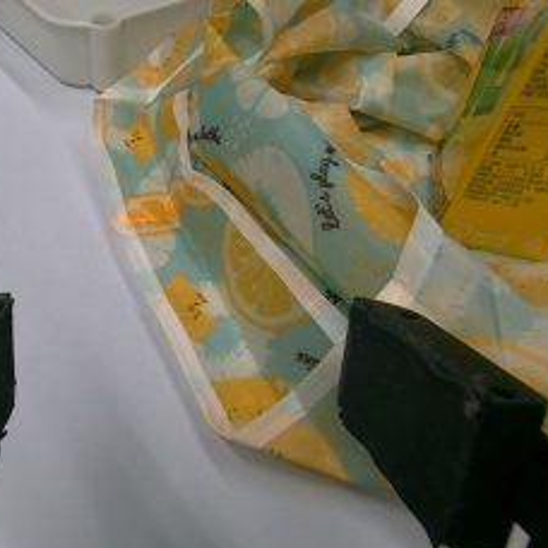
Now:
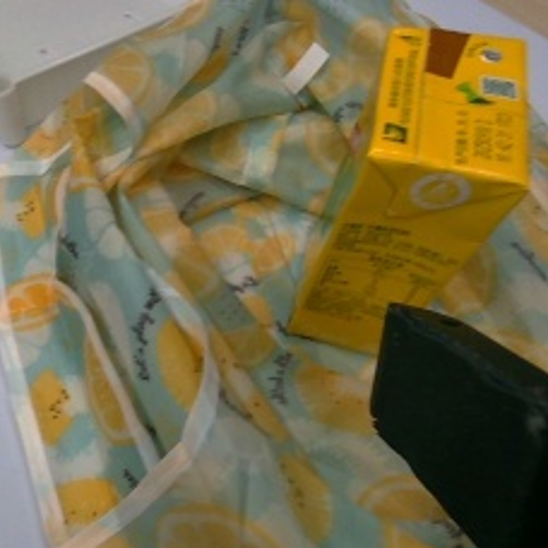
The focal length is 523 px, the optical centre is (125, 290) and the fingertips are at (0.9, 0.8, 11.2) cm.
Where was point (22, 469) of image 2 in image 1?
[166, 371]
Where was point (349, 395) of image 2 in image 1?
[534, 279]
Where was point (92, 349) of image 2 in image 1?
[239, 237]
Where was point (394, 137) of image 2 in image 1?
out of view
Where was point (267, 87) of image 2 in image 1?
[375, 22]
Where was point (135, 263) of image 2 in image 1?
[304, 118]
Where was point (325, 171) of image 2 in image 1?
[441, 98]
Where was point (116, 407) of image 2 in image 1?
[278, 288]
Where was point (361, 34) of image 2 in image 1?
out of view
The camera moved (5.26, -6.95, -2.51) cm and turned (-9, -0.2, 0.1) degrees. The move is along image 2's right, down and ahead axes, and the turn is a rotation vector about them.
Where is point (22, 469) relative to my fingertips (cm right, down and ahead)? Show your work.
In image 1: (166, 371)
Lens distortion: small
Corrected for the turn = (166, 371) rotated by (9, 0.2, -0.1) degrees = (167, 288)
Shift in y = 288 - 469 = -181 px
Pixels from centre = 288 - 290 = -2 px
Depth = (focal length * move down - pixels from centre * move ahead) / shift = (523 * (-6.95) - (-2) * (-2.51)) / (-181) = (-3634.85 - 5.02) / (-181) = -3639.87 / (-181) = 20.1 cm
Right of the camera = (x - centre x) * depth / focal length = (22 - 125) * 20.1 / 523 = -4.0 cm
Down from the camera = (y - centre y) * depth / focal length = (469 - 290) * 20.1 / 523 = 6.9 cm
From the fingertips = (right, down, depth) - fingertips = (-4.0, 6.9, 20.1) - (0.9, 0.8, 11.2) = (-4.9, 6.1, 8.9) cm
Would the fingertips close on that exact spot? no
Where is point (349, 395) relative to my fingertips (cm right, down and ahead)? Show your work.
In image 1: (534, 279)
Lens distortion: small
Corrected for the turn = (534, 279) rotated by (9, 0.2, -0.1) degrees = (543, 195)
Shift in y = 195 - 395 = -200 px
Pixels from centre = 195 - 290 = -95 px
Depth = (focal length * move down - pixels from centre * move ahead) / shift = (523 * (-6.95) - (-95) * (-2.51)) / (-200) = (-3634.85 - 238.45) / (-200) = -3873.3 / (-200) = 19.4 cm
Right of the camera = (x - centre x) * depth / focal length = (349 - 125) * 19.4 / 523 = 8.3 cm
Down from the camera = (y - centre y) * depth / focal length = (395 - 290) * 19.4 / 523 = 3.9 cm
From the fingertips = (right, down, depth) - fingertips = (8.3, 3.9, 19.4) - (0.9, 0.8, 11.2) = (7.4, 3.1, 8.2) cm
Would the fingertips close on that exact spot? no
